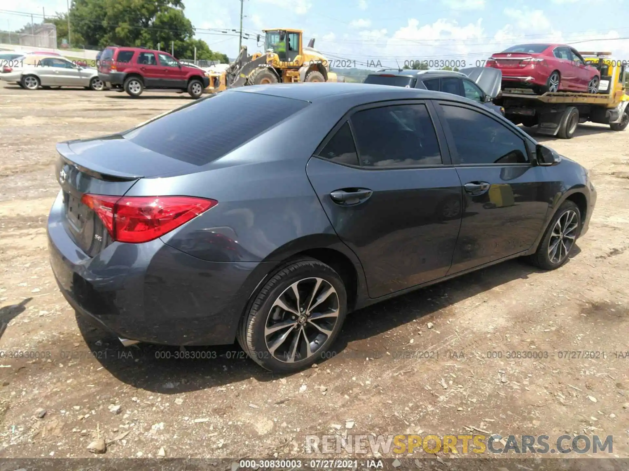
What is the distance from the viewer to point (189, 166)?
265cm

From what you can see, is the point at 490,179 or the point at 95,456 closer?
the point at 95,456

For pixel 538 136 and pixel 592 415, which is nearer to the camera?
pixel 592 415

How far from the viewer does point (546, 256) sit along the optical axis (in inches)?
187

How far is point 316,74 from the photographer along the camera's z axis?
2166 centimetres

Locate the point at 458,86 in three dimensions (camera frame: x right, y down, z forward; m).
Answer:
(2.82, -2.92, 9.89)

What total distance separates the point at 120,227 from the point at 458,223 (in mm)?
2295

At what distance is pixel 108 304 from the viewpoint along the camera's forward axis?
254cm

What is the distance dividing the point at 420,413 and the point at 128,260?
178cm

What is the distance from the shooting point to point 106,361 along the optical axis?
10.1 feet

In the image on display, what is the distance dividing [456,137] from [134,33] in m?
82.1

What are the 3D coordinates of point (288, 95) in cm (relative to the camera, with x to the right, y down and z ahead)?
(-18, -94, 337)

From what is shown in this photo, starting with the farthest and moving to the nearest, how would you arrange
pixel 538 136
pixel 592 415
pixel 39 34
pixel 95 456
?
pixel 39 34
pixel 538 136
pixel 592 415
pixel 95 456

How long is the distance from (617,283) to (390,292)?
2.62 m

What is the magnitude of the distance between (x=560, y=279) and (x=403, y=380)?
2.46 meters

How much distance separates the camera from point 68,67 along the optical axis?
2264 centimetres

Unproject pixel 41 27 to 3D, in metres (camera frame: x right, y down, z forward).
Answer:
(-34.88, -26.59, 64.44)

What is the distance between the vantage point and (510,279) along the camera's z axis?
468cm

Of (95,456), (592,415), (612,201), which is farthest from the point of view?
(612,201)

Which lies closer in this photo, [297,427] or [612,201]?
[297,427]

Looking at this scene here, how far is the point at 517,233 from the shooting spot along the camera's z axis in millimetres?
4227

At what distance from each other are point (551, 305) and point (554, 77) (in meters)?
11.2

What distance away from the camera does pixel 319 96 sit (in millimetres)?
3234
